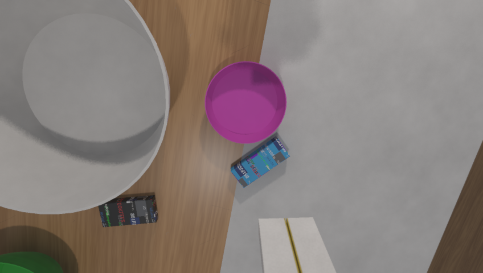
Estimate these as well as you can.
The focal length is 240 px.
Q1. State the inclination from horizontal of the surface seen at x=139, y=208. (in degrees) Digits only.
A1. 0

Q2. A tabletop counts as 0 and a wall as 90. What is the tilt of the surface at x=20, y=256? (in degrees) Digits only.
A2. 65

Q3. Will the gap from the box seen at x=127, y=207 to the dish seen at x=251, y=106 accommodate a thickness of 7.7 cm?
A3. Yes

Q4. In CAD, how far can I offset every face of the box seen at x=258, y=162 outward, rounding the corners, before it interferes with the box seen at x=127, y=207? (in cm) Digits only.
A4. 10.5

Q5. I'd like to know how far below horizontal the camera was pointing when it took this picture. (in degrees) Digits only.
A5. 76

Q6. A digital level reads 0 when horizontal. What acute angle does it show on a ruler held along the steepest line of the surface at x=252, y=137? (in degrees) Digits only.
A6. 70

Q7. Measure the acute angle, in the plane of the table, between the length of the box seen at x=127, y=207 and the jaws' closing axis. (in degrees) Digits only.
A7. 2

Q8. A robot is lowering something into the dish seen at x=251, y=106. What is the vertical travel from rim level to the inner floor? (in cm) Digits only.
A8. 1.7

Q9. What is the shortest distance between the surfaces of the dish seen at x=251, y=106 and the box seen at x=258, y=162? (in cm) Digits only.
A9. 1.3

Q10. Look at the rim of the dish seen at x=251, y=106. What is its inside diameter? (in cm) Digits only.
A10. 9.0

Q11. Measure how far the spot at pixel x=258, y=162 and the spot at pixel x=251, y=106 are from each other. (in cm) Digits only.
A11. 7.0

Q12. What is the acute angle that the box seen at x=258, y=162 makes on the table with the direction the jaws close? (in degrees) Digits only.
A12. 34

